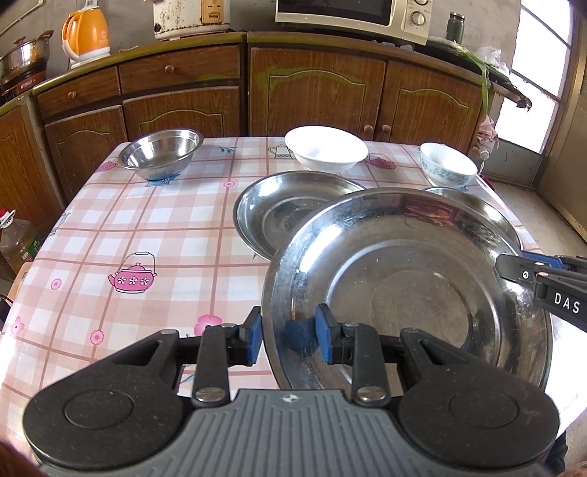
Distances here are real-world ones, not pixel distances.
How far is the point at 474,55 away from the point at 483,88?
0.12 meters

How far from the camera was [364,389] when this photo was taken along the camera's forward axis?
63 mm

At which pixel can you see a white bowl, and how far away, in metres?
(326, 148), 0.523 metres

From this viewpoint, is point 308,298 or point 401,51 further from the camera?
point 401,51

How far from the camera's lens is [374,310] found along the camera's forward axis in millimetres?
177

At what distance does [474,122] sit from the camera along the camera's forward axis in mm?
700

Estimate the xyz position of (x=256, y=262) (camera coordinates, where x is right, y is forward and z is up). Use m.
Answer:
(-0.043, 0.333, -0.014)

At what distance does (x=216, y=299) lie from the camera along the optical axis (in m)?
0.29

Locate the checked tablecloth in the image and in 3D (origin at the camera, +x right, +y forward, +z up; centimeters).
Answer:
[146, 238], at (-20.5, 34.7, 1.7)

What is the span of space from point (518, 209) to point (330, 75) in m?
1.58

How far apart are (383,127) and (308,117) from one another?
8.96 inches

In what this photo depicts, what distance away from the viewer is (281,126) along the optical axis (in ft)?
2.40

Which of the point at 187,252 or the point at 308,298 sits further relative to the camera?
the point at 187,252

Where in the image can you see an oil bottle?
(16, 242)

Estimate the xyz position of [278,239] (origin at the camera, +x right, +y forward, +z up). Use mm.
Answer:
(-18, 359, 14)

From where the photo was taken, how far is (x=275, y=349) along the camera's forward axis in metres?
0.13

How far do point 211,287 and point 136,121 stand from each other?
0.69 meters

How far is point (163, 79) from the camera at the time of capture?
598 millimetres

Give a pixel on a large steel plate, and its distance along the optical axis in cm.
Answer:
(411, 286), 18.8 cm

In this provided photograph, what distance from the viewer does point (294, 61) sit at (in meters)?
0.60

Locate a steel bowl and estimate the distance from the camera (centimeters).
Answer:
(161,154), 48.7 centimeters

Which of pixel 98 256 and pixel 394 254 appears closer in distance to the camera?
pixel 394 254

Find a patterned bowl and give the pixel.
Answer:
(448,163)
